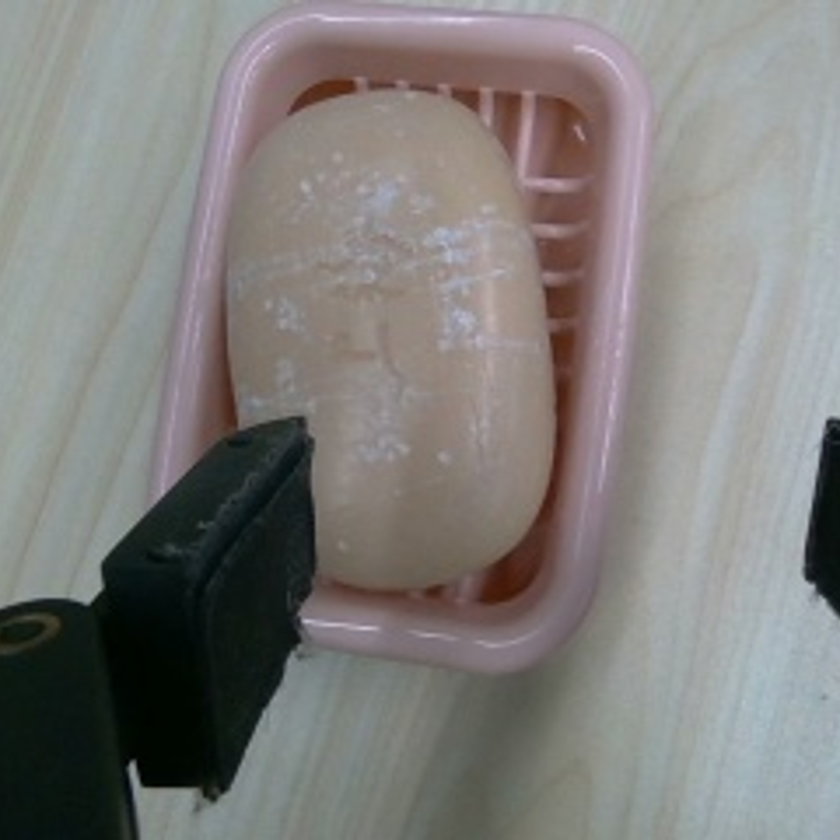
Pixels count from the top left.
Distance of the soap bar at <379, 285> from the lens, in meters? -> 0.127 m
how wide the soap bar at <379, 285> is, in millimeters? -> 55 mm
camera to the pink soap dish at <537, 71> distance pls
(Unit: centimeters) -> 14.7 cm
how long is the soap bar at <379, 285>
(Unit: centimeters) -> 8.7 cm
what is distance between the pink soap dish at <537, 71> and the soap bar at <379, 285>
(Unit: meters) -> 0.056 m
